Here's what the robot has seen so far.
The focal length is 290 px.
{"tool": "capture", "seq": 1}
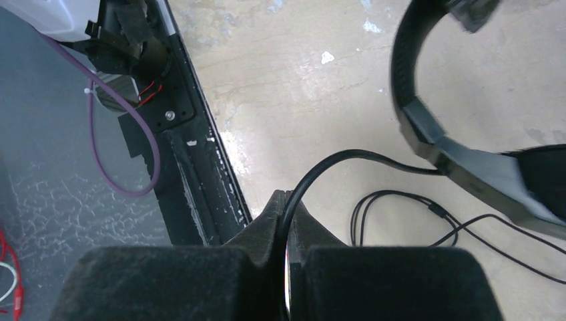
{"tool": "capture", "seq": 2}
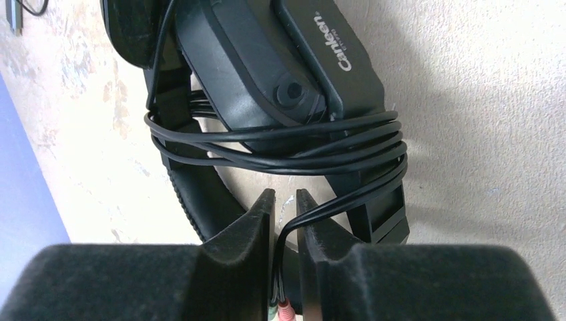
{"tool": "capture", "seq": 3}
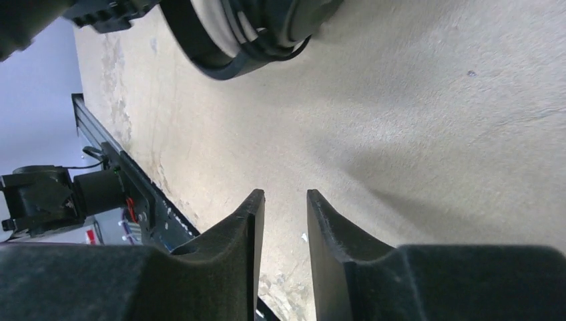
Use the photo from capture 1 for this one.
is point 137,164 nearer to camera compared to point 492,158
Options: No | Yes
No
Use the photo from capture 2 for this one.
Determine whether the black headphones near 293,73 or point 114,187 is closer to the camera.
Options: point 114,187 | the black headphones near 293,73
the black headphones near 293,73
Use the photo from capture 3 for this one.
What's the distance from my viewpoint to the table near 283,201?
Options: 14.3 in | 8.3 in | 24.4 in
8.3 in
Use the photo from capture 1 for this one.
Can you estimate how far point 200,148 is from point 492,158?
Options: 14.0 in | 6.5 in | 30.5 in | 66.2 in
14.0 in
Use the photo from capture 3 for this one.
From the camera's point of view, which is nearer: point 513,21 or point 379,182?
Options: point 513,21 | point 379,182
point 513,21
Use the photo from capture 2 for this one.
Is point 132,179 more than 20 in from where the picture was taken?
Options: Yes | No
No
